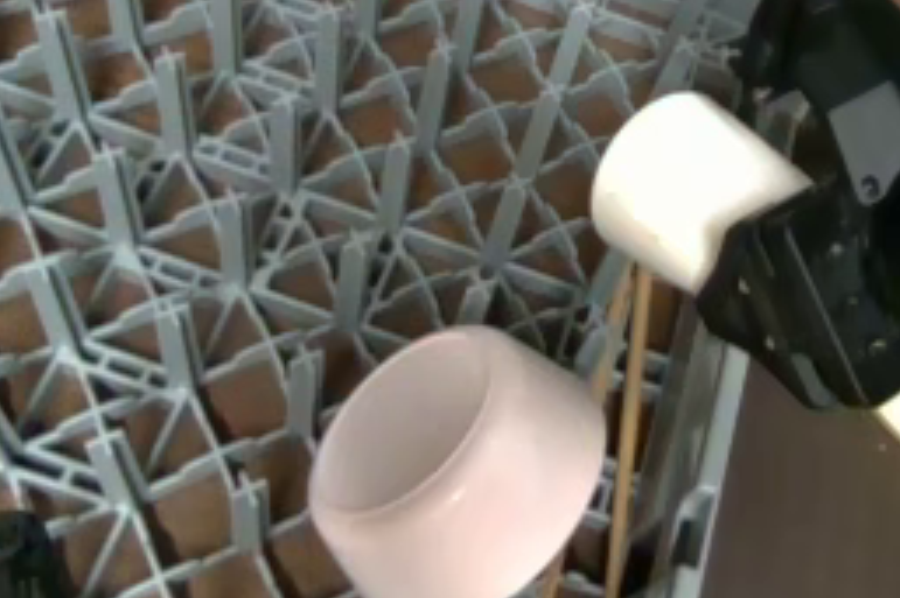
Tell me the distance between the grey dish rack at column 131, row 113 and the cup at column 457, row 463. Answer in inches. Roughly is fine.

~11in

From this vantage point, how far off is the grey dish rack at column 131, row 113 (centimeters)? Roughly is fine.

~56cm

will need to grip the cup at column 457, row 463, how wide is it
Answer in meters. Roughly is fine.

~0.11m

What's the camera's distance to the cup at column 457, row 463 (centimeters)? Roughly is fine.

~40cm

